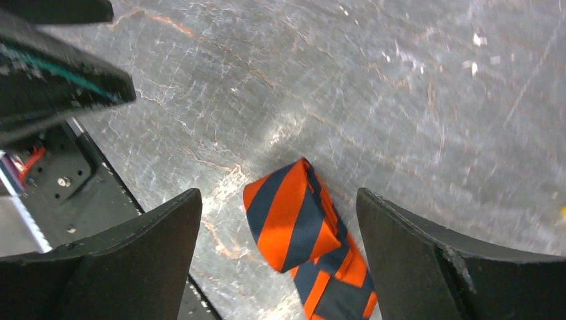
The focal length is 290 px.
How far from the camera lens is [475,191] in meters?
0.24

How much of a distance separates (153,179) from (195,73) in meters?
0.12

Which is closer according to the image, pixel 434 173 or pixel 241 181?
pixel 434 173

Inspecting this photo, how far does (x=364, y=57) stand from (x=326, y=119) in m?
0.07

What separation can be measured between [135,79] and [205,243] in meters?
0.20

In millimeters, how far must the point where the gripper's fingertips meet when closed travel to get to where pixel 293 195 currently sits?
69

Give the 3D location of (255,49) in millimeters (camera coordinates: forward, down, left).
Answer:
(292, -114, 27)

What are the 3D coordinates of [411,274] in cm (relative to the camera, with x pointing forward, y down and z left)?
(8.7, 3.4, -3.9)

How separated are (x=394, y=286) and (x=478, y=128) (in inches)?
8.17

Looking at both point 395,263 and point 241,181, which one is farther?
point 241,181

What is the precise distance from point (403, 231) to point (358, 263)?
0.18 metres

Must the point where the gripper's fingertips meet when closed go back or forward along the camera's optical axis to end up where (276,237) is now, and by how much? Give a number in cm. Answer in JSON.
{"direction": "forward", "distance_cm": 6.4}

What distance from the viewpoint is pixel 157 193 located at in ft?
1.01

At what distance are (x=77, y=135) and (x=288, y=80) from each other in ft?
0.83

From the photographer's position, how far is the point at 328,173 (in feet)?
0.89

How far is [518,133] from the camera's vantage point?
239mm

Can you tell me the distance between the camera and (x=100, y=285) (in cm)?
6.6

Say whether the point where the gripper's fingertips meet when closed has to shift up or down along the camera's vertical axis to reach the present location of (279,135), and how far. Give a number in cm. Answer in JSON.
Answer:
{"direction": "up", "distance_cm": 4.2}

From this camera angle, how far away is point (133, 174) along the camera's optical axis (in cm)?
31.5

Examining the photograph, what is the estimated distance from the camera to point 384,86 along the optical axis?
26.4cm

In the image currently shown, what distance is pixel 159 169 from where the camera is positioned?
309 mm

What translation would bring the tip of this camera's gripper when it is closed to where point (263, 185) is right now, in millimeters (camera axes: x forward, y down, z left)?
(87, 3, 13)

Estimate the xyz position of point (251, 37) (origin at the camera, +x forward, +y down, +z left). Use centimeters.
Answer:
(29.4, -12.6, 3.1)

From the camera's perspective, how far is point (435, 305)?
0.07 meters
